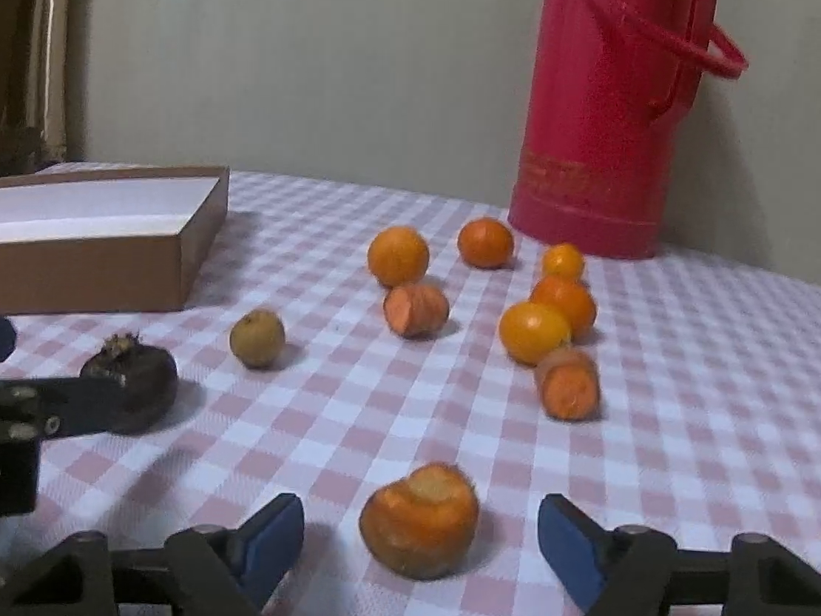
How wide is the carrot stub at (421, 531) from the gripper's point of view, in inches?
Around 1.4 inches.
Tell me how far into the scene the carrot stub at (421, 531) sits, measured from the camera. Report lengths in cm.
Around 14.8 centimetres.
